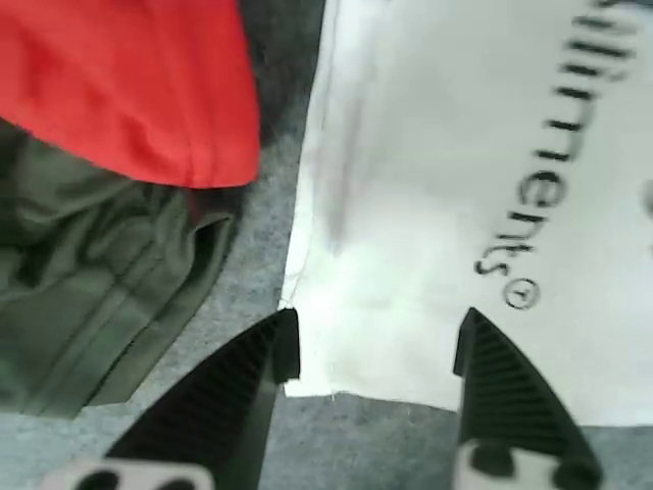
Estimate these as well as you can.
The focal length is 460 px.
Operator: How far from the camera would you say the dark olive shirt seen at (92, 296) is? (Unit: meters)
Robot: approx. 0.165 meters
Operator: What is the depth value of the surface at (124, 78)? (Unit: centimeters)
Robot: approx. 9.8 centimeters
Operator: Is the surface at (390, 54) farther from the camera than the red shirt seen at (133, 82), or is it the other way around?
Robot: the surface at (390, 54)
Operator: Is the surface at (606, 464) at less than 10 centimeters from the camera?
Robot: no
